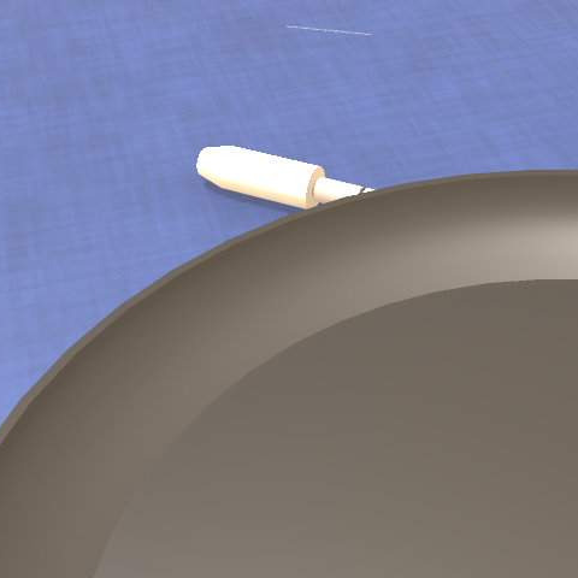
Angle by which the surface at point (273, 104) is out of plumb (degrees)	90
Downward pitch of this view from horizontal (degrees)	39
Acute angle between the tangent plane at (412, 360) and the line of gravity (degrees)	90
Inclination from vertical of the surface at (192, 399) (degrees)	69
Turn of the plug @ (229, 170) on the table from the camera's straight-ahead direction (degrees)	62
